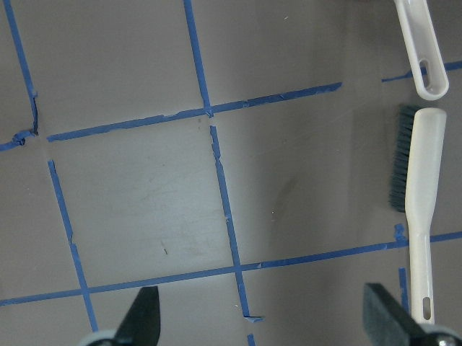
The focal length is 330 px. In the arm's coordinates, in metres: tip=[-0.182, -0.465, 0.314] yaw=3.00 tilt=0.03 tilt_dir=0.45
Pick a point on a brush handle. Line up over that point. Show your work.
Brush handle: pixel (429, 125)
Spot straight below the gripper: (249, 184)
Error right in the image ≈ 0.216 m
Error up in the image ≈ 0.078 m
Image right, in the arm's axes = (cos(yaw), sin(yaw)) = (cos(3.00), sin(3.00)) = (-0.990, 0.141)
Image up, in the arm's axes = (-sin(yaw), cos(yaw)) = (-0.141, -0.990)
Move = error right × image right + error up × image up = 0.216 × (-0.990, 0.141) + 0.078 × (-0.141, -0.990) = (-0.225, -0.047) m
Goal = tip + move = (-0.182, -0.465) + (-0.225, -0.047) = (-0.407, -0.512) m
Distance to move = √((-0.225)² + (-0.047)²) = 0.230 m
Lined up before the move (within 0.02 m)? 0.230 ≥ 0.02, so no
